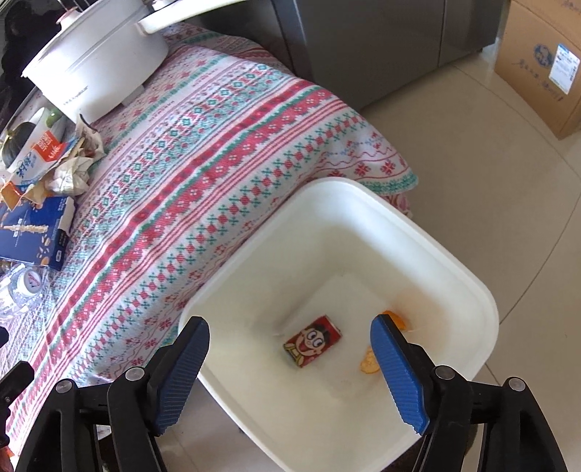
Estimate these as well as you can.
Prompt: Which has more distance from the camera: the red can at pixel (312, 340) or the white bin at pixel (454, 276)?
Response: The red can

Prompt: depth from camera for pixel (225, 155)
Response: About 8 inches

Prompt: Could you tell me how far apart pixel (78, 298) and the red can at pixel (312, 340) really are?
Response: About 13 inches

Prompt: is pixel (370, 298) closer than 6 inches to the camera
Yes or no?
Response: No

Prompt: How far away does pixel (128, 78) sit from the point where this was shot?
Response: About 11 inches

